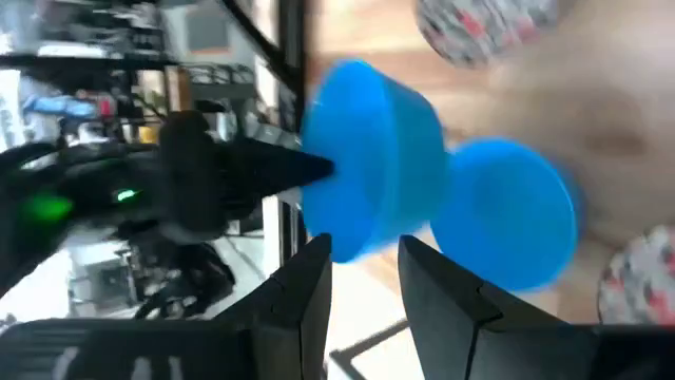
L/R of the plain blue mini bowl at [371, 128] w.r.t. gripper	right
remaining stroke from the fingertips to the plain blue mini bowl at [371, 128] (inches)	5.8
